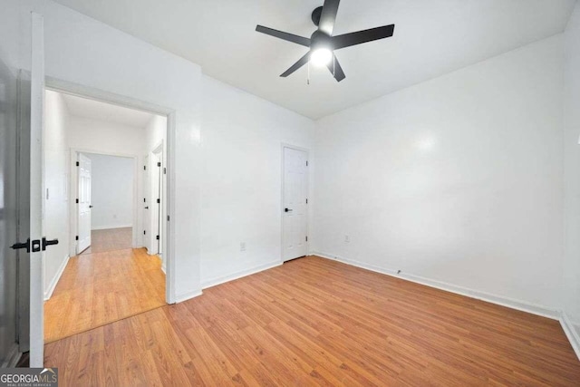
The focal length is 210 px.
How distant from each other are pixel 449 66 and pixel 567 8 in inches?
34.9

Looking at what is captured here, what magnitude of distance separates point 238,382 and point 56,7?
10.7 feet

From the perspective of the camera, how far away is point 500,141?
2.38m

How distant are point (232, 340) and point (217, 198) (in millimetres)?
1723

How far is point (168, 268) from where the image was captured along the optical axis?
2350mm

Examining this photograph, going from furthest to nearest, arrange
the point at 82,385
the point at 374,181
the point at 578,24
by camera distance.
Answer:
the point at 374,181
the point at 578,24
the point at 82,385

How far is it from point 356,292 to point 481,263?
4.92ft

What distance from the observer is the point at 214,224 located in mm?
2875

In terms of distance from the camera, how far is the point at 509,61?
2.32 meters

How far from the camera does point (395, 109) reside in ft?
10.5

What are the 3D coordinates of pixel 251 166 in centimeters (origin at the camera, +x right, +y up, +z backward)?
(-62, 43, -332)

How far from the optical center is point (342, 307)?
7.53 ft

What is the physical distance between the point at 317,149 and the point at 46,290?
444cm

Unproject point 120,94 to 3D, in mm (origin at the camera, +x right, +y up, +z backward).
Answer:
(-1650, 965, -2031)

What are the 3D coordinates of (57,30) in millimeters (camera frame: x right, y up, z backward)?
(-1947, 1366, -1742)

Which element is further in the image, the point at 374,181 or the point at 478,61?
the point at 374,181

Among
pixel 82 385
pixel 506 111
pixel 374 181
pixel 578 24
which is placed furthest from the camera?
pixel 374 181

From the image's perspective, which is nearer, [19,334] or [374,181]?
[19,334]

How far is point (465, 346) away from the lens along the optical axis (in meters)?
1.70

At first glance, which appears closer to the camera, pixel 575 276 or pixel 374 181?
pixel 575 276

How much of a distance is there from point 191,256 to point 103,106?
3.30m

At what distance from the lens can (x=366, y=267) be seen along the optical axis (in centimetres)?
350

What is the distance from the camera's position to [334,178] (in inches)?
159
